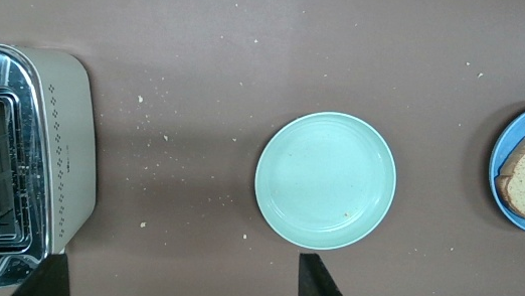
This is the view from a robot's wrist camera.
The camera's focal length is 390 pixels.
closest to lens, the toaster at pixel column 19, row 102 or the blue plate at pixel column 325, row 174: the toaster
the blue plate at pixel column 325, row 174 width: 0.198 meters
